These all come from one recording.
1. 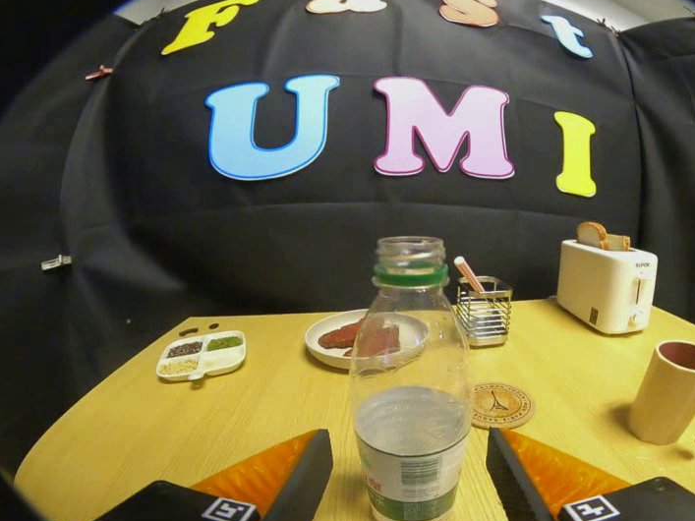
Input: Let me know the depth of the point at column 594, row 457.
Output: 160 millimeters
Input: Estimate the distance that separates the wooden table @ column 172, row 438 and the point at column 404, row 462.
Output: 288 millimeters
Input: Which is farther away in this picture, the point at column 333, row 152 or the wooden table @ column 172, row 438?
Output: the point at column 333, row 152
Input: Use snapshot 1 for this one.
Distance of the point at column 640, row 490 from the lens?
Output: 37 millimeters
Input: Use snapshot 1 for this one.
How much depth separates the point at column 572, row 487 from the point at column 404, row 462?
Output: 57 millimeters
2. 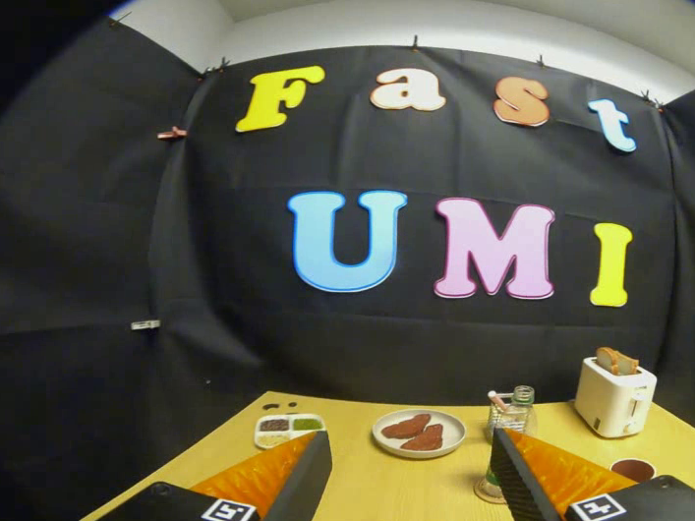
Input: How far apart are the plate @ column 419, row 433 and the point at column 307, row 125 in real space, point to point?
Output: 1015 millimeters
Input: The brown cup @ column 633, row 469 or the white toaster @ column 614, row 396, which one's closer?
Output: the brown cup
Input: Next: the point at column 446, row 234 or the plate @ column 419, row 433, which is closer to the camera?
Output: the plate @ column 419, row 433
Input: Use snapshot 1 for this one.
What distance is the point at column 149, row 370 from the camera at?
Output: 445 millimeters
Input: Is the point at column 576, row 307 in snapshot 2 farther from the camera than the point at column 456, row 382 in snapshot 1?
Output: yes
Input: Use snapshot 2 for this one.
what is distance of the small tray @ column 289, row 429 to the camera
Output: 588 millimeters
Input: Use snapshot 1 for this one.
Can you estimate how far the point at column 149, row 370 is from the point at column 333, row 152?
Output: 600 millimeters
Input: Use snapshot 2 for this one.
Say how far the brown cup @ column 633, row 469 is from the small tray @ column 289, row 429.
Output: 648 millimeters
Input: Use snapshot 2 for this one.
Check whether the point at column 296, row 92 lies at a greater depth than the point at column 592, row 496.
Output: yes
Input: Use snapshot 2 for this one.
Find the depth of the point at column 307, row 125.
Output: 937 millimeters
